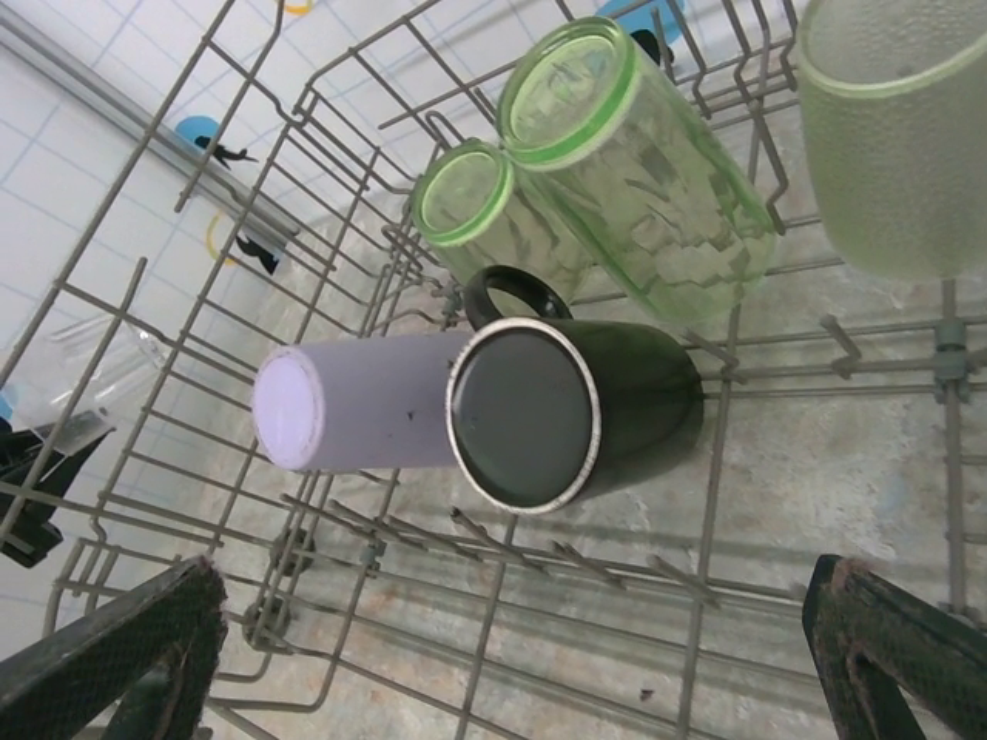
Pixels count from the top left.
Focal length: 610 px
> In image pixels, stepping by dx = x of the black mug minus x of the lavender tumbler moves you which way, left or right?
Right
> Is the x-value of the black mug larger than that of the lavender tumbler in the image?
Yes
